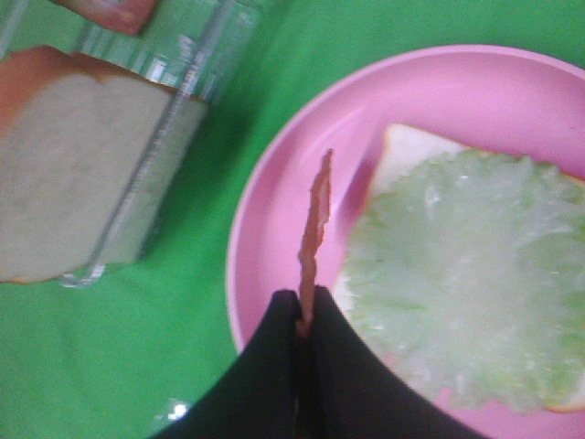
The scene depth at the point at (363, 121) is 238 millimetres.
Compared with the point at (448, 375), the point at (194, 45) is farther from the lens by 68 millimetres.
Measured point to point, the point at (194, 45) and the point at (341, 22) are 89 millimetres apart.
Depth-wise, of the point at (341, 22) and the point at (459, 385), the nearer is the point at (459, 385).
The estimated depth of the point at (488, 404) from the camera is 218 millimetres.
The point at (253, 397) is at a depth of 72 millimetres.
